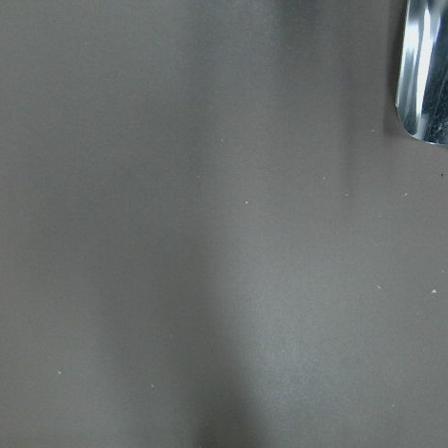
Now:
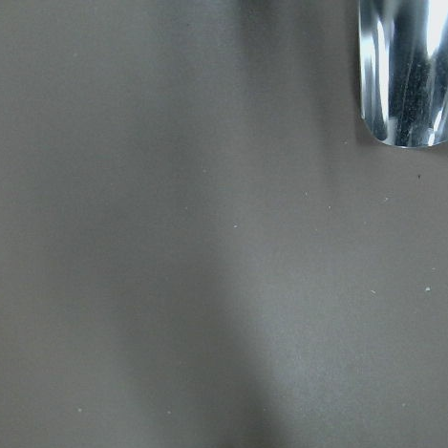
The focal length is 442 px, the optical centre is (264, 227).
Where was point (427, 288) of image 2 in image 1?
[434, 290]
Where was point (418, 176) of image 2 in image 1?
[441, 175]
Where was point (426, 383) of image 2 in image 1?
[418, 386]
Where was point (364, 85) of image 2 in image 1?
[402, 75]
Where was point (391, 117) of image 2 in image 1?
[423, 111]
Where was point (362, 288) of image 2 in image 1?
[368, 283]
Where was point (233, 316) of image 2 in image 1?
[232, 295]
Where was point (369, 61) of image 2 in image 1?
[410, 51]
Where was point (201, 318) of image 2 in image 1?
[199, 293]
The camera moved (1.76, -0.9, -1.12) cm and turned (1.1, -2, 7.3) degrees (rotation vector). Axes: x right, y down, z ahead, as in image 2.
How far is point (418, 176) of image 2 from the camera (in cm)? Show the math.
Match in image 1: (441, 175)
Lens distortion: small
Corrected for the turn = (441, 175) rotated by (-1.1, 2, -7.3) degrees = (451, 160)
Shift in x = 451 - 418 = 33 px
Pixels from centre = 451 - 264 = 187 px
Depth = (focal length * move right - pixels from centre * move ahead) / shift = (442 * 1.76 - 187 * (-1.12)) / 33 = (777.92 - (-209.44)) / 33 = 987.36 / 33 = 29.9 cm
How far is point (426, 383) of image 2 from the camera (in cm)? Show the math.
Match in image 1: (418, 386)
Lens distortion: small
Corrected for the turn = (418, 386) rotated by (-1.1, 2, -7.3) degrees = (457, 376)
Shift in x = 457 - 426 = 31 px
Pixels from centre = 457 - 264 = 193 px
Depth = (focal length * move right - pixels from centre * move ahead) / shift = (442 * 1.76 - 193 * (-1.12)) / 31 = (777.92 - (-216.16)) / 31 = 994.08 / 31 = 32.1 cm
